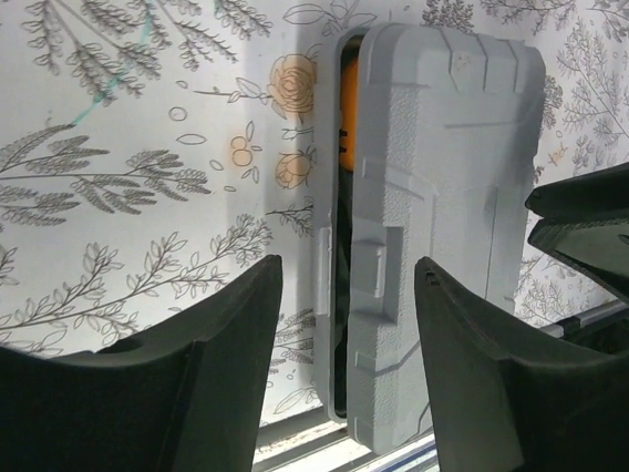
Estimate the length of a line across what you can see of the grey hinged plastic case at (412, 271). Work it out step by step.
Actual size ≈ 19.0 cm
Edges: (397, 445), (435, 28)
Size in the image = √((435 − 397)² + (445 − 28)²) = 419 px
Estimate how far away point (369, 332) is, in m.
0.185
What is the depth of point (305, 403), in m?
0.244
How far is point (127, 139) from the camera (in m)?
0.163
